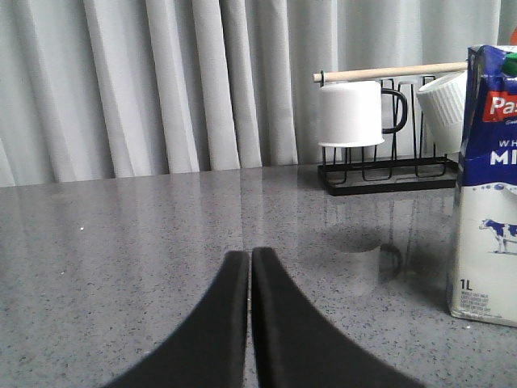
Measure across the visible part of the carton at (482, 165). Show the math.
Physical size: about 19.8 cm
Edges: (482, 46), (482, 320)
Size in pixels = 320 - 46 = 274 px
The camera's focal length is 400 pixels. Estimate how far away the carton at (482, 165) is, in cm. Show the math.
Distance = focal length * physical size / size in pixels = 400 * 19.8 / 274 = 28.9 cm
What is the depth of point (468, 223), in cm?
28.4
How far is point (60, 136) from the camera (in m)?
0.741
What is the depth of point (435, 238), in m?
0.439
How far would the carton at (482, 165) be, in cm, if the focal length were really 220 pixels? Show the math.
Distance = focal length * physical size / size in pixels = 220 * 19.8 / 274 = 15.9 cm
